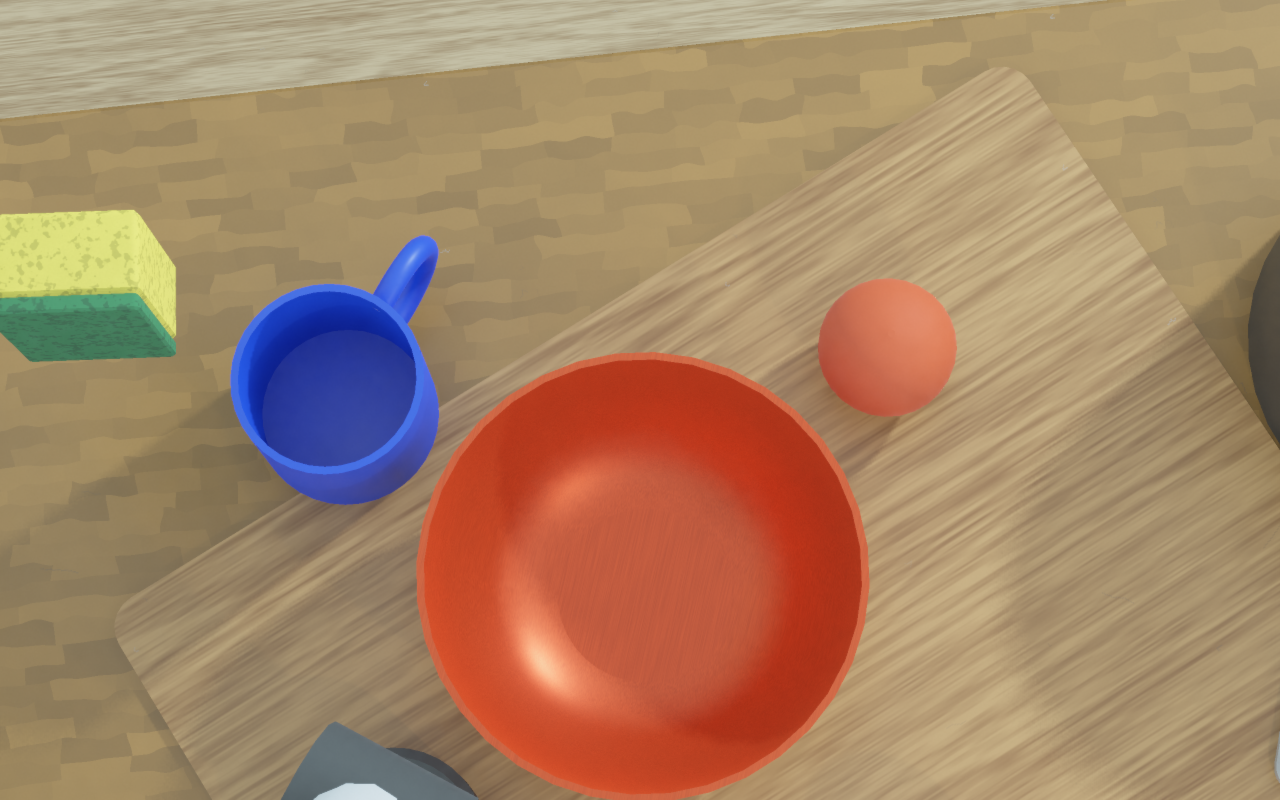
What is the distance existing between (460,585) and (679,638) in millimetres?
95

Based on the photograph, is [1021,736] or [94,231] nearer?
[94,231]

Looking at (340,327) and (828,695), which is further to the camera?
(340,327)

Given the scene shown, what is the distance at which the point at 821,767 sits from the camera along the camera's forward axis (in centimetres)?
131.7

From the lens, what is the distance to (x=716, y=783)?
124.7 cm

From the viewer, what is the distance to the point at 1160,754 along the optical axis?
4.318ft

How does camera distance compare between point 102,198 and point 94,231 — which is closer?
point 94,231

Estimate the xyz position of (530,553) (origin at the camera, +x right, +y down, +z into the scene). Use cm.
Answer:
(-4.5, 6.3, 132.6)

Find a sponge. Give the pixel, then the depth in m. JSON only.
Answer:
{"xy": [85, 287], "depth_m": 1.139}

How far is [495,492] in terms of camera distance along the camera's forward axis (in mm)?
1309

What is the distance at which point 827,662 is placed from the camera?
50.33 inches

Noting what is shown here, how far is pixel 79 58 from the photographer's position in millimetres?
2292

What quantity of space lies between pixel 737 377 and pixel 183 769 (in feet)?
0.923

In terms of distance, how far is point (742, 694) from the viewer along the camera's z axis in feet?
4.291

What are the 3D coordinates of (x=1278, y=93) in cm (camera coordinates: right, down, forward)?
(27.1, -13.0, 136.9)

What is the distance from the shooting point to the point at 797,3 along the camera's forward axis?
2292mm

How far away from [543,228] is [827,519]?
0.595 ft

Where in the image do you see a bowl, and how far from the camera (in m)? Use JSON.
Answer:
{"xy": [642, 577], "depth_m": 1.328}

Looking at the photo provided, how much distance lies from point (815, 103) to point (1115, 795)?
31.7 centimetres
